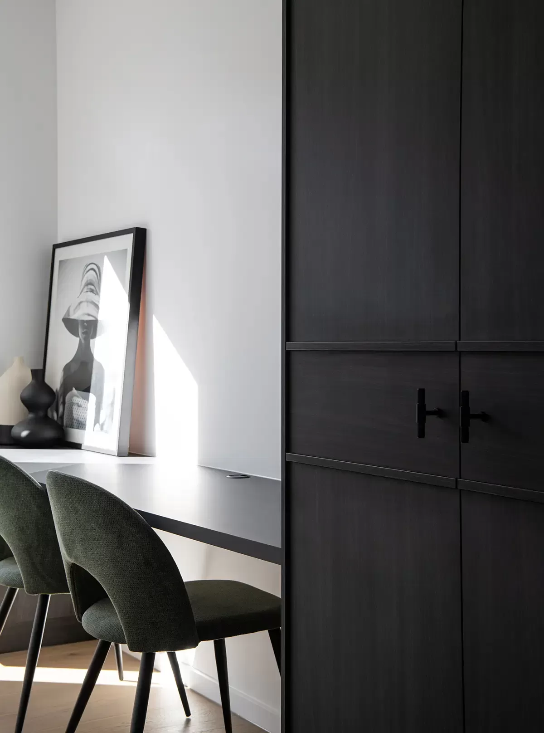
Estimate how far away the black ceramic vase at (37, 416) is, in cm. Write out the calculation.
Opposite edges: (37, 369), (37, 447)
True span ≈ 35.5 cm
Span in pixels = 447 - 369 = 78 px
Focal length ≈ 790 px
Depth = focal length · true span / span in pixels = 790 · 35.5 / 78 = 359.6 cm
